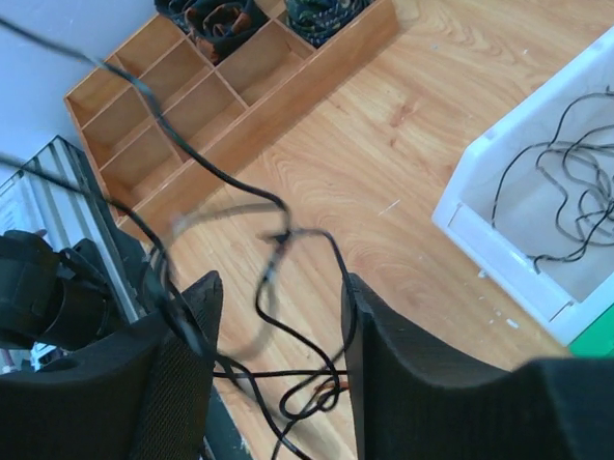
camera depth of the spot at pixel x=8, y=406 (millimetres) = 41
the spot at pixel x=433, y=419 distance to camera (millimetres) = 51
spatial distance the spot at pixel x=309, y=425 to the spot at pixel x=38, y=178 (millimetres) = 506
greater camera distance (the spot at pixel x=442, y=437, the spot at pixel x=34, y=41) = spot at pixel x=34, y=41
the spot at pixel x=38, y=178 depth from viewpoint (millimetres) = 603
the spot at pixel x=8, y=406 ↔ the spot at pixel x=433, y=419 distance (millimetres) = 44
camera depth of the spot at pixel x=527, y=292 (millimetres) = 282
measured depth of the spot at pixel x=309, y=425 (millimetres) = 336
